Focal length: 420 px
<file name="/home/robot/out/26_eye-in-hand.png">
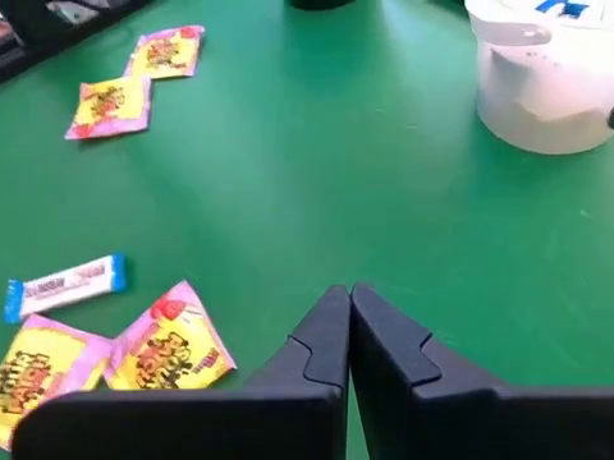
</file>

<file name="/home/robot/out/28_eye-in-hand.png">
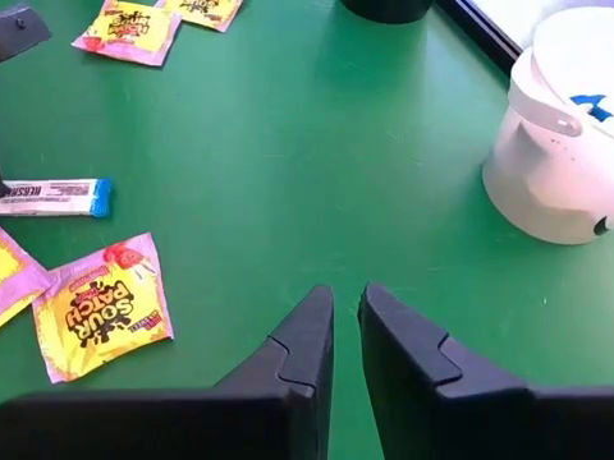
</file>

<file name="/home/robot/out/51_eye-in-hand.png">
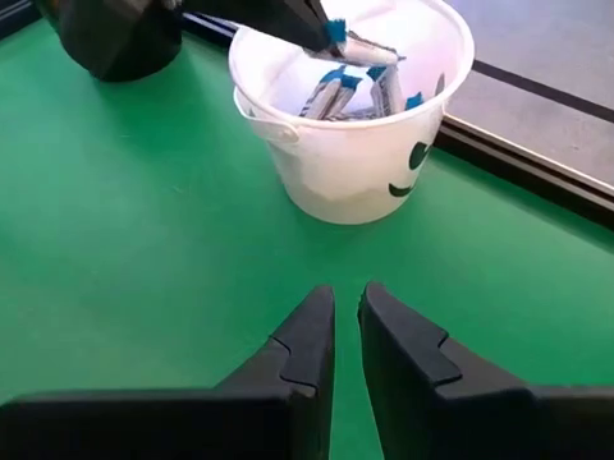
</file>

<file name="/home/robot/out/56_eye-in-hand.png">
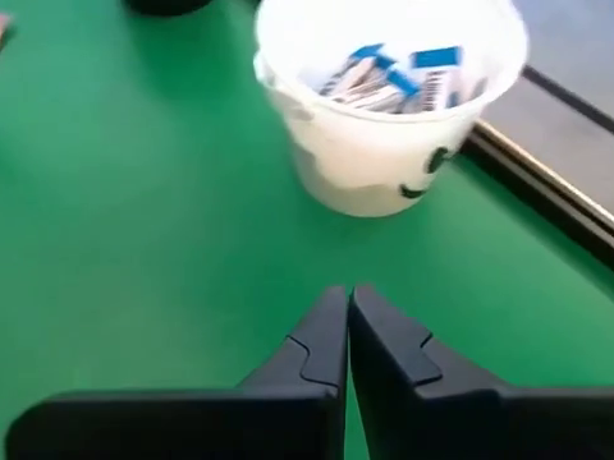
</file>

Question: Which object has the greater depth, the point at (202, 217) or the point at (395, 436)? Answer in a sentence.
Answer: My answer is the point at (202, 217).

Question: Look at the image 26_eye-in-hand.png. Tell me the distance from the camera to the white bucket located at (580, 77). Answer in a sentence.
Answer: I'd estimate 24.4 centimetres.

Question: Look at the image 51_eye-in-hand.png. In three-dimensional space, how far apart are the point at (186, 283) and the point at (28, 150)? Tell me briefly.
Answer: About 22.8 centimetres.

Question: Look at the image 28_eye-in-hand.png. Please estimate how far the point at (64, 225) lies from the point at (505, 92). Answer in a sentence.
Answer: The distance is about 41.7 centimetres.

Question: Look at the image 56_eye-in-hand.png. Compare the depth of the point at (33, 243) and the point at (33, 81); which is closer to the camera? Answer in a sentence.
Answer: The point at (33, 243) sits closer.

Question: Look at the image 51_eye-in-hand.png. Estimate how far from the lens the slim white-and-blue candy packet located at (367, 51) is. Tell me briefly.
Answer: About 24.0 centimetres from the camera.

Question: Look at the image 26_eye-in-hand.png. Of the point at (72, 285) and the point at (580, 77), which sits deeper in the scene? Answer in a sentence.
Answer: I'd go with the point at (72, 285).

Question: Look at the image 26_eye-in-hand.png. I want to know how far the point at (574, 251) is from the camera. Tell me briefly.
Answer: About 26.9 centimetres from the camera.

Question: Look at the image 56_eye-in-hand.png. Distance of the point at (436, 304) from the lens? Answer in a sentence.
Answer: The point at (436, 304) sits about 26.9 centimetres away.

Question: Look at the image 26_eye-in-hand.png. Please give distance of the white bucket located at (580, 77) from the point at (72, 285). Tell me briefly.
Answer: Roughly 37.2 centimetres in a straight line.

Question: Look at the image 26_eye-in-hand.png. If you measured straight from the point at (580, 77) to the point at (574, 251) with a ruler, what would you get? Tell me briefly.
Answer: 10.9 centimetres or so.

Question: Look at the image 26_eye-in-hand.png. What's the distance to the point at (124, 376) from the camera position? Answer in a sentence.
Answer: It's roughly 26.9 centimetres from the lens.

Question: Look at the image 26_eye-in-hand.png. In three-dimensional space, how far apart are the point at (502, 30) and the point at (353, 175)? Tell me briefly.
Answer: About 14.1 centimetres, straight-line.

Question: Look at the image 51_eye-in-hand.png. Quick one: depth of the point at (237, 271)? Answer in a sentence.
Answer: The point at (237, 271) sits about 30.1 centimetres away.

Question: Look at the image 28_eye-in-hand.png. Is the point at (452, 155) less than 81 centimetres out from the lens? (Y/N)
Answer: Y

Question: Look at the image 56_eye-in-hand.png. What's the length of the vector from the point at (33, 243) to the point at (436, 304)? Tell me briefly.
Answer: Close to 27.6 centimetres.

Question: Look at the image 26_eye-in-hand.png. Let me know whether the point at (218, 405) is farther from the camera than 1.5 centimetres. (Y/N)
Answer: Y

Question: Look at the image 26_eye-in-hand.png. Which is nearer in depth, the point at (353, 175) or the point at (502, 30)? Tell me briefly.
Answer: The point at (502, 30), by the look of it.

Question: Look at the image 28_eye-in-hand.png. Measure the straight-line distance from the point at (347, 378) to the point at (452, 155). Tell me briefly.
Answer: Best guess: 21.8 centimetres.

